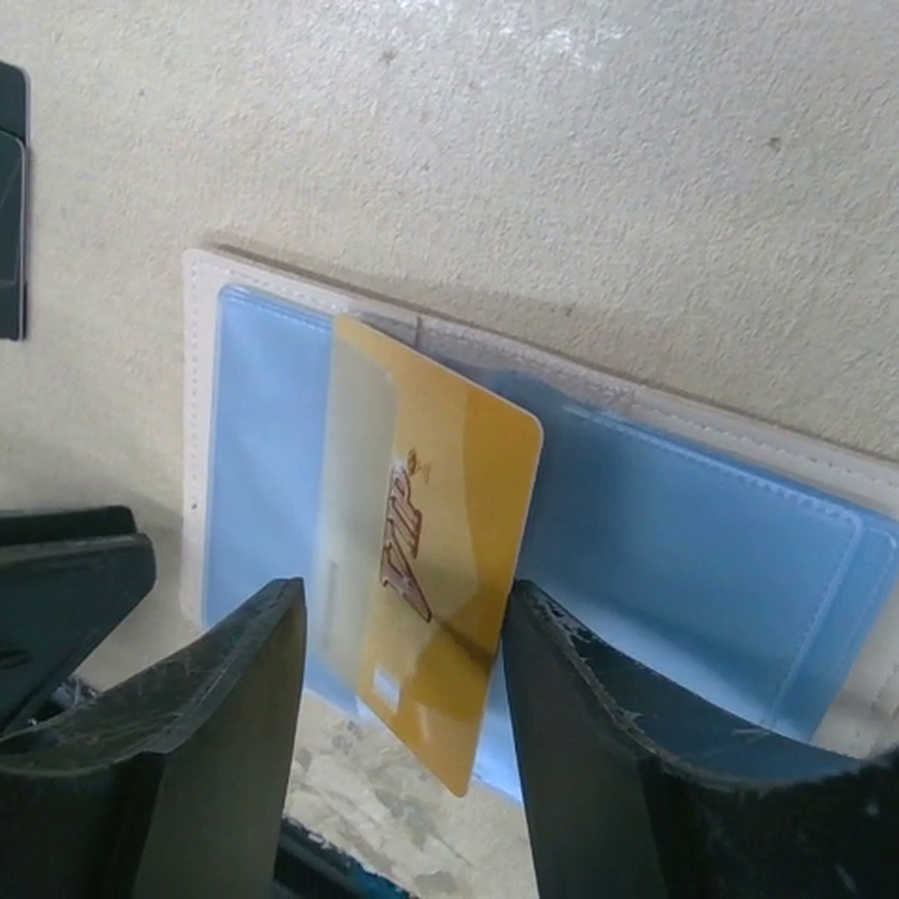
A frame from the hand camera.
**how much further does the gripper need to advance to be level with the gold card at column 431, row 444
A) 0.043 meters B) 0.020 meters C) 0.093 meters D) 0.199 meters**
B

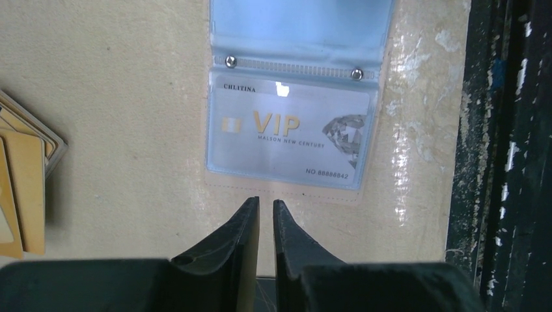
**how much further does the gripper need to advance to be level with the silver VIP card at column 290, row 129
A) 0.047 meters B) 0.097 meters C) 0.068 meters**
A

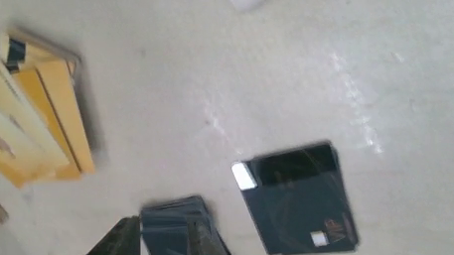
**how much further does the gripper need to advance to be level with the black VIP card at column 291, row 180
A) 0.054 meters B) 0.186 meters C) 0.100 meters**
C

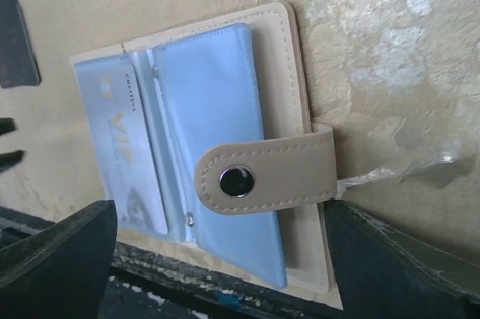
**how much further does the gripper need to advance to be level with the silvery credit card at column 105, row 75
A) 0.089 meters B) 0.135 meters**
A

